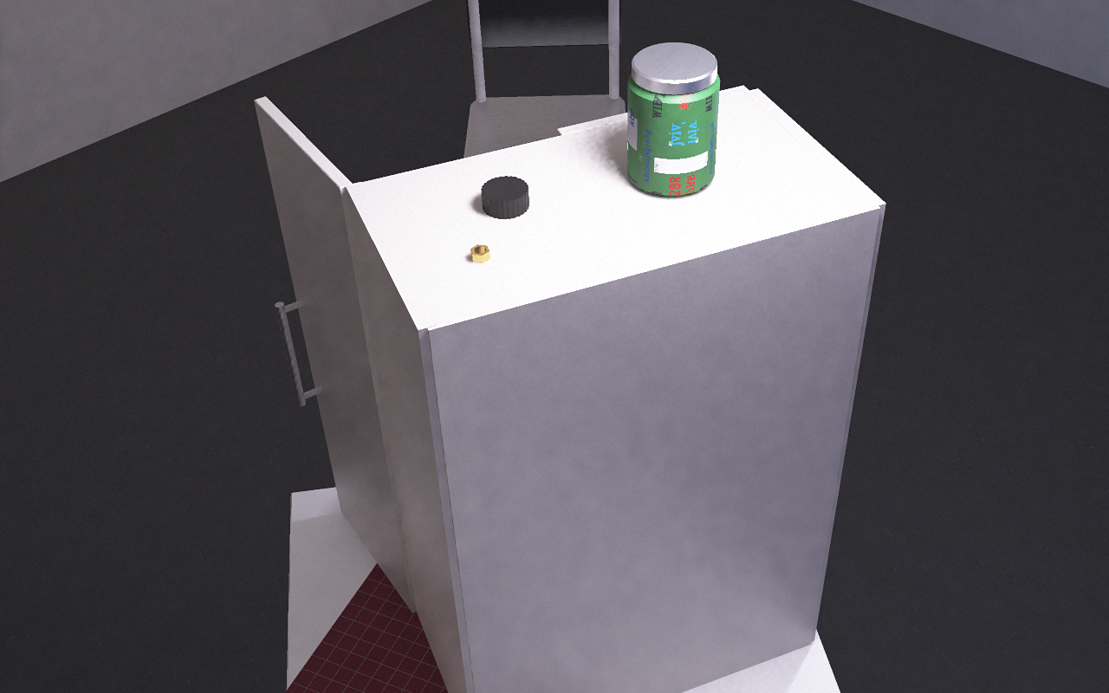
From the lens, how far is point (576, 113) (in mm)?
3479

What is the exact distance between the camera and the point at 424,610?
1547 mm

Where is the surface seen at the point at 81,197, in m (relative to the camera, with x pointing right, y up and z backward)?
(-1.557, 0.488, -4.086)

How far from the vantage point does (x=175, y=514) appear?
2.991 meters

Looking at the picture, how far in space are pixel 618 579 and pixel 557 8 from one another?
234.8 centimetres

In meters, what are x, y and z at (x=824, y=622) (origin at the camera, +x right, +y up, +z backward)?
(0.583, -0.596, -2.683)

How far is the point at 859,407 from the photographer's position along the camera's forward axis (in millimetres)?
3195

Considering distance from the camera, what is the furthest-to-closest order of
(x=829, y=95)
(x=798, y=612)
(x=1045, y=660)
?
(x=829, y=95) → (x=1045, y=660) → (x=798, y=612)

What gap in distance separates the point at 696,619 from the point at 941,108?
131.25 inches

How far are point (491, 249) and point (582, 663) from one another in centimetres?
54.1

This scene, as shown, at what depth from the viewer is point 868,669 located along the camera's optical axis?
2.588m

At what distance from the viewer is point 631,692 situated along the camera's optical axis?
4.869 ft

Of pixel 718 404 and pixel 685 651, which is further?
pixel 685 651

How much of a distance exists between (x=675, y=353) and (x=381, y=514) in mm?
564

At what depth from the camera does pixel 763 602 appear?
1.476 metres

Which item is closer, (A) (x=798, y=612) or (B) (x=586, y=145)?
(B) (x=586, y=145)

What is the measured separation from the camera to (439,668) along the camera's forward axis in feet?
5.104
